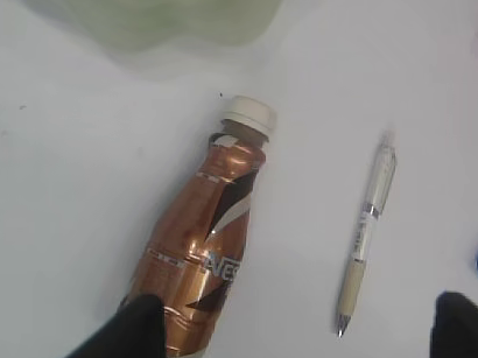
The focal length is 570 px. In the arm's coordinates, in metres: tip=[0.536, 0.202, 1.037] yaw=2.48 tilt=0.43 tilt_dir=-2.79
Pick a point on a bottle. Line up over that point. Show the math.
Bottle: at (190, 261)
Where the gripper would land: (204, 237)
Gap right in the image ≈ -0.007 m
Gap up in the image ≈ -0.013 m
Image right, in the arm's axes = (cos(yaw), sin(yaw)) = (cos(2.48), sin(2.48)) = (-0.789, 0.614)
Image up, in the arm's axes = (-sin(yaw), cos(yaw)) = (-0.614, -0.789)
Move = gap right · image right + gap up · image up = -0.007 · (-0.789, 0.614) + (-0.013) · (-0.614, -0.789) = (0.014, 0.006) m
Target = tip + move = (0.536, 0.202) + (0.014, 0.006) = (0.550, 0.208) m
Distance to move = √(0.014² + 0.006²) = 0.015 m
Lined up to begin with (within 0.02 m)? 0.015 < 0.02, so yes
